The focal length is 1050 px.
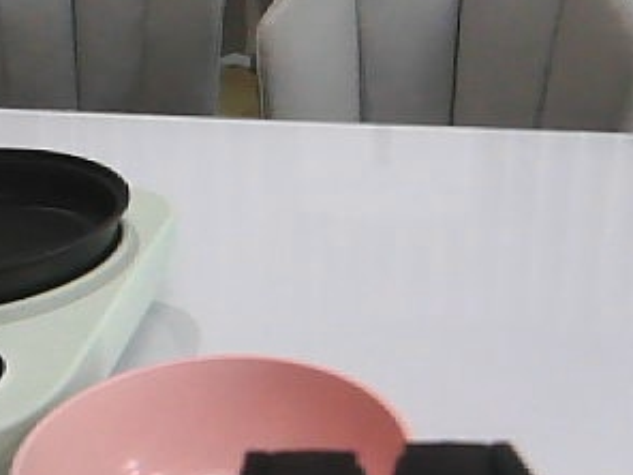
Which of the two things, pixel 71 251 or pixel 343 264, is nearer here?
pixel 71 251

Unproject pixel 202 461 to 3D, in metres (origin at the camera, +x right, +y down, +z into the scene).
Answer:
(-0.043, 0.085, 0.403)

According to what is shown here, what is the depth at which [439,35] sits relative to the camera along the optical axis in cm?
135.1

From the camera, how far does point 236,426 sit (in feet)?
1.337

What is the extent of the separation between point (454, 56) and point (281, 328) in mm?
864

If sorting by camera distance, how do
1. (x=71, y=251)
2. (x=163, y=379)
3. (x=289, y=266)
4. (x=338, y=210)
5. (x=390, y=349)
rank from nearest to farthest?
(x=163, y=379) < (x=71, y=251) < (x=390, y=349) < (x=289, y=266) < (x=338, y=210)

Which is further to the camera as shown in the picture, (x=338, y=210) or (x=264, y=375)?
(x=338, y=210)

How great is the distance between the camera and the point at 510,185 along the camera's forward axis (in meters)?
0.773

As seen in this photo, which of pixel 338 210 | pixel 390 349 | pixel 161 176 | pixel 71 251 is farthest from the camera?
pixel 161 176

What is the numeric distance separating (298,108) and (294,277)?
705 mm

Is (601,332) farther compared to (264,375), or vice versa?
(601,332)

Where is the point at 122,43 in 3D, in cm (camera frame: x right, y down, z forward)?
(-32.7, -32.8, 180.1)

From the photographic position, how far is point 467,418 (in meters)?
0.485

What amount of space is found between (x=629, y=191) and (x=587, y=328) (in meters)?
0.229

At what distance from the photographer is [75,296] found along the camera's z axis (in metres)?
0.465

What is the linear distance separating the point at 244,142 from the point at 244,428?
1.581ft

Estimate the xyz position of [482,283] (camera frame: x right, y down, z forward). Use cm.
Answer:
(9.8, 2.7, 61.9)

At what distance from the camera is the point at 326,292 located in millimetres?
605

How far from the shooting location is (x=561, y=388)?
0.509 m

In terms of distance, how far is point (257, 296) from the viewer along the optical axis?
601 millimetres

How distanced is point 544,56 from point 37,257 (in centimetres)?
95.9

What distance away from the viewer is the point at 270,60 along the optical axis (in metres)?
1.285

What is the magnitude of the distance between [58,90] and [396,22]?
727 mm
